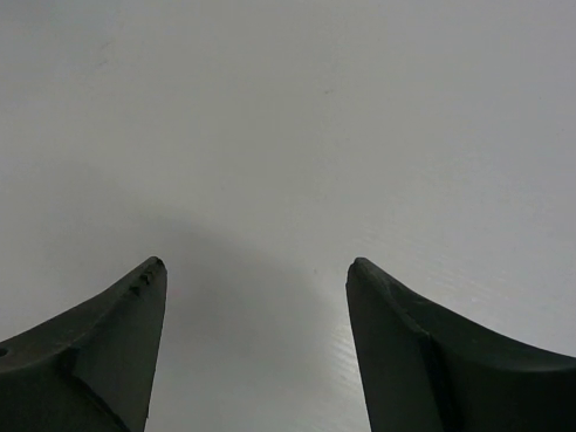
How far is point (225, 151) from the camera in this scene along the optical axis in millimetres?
338

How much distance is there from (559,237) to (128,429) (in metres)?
0.312

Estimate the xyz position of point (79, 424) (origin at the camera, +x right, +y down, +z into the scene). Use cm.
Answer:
(-3.6, 3.5, 7.7)

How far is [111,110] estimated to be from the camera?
1.134 feet

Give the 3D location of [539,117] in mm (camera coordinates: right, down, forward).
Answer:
(182, -72, 339)

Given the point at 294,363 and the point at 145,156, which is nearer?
the point at 294,363

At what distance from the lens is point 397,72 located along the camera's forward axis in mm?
348

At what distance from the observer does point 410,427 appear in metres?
0.093

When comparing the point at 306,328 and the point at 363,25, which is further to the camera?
the point at 363,25

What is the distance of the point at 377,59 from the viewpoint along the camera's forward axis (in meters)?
0.351

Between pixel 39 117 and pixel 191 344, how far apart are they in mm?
211

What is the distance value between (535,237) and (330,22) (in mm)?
217

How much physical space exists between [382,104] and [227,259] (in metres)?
0.161

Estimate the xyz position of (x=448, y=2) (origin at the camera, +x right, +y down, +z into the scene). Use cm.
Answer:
(12.6, -16.7, 36.0)

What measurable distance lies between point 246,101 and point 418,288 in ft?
0.600

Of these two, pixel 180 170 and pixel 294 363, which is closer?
pixel 294 363

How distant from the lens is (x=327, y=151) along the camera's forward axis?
33.7cm

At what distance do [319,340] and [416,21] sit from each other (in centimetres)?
25.1

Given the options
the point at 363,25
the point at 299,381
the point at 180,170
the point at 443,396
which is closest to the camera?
the point at 443,396

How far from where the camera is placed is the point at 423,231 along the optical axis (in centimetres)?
32.4

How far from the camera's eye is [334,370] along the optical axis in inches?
12.06

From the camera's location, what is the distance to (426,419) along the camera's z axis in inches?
3.26

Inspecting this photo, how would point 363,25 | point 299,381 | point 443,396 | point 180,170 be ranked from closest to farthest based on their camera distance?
point 443,396 < point 299,381 < point 180,170 < point 363,25
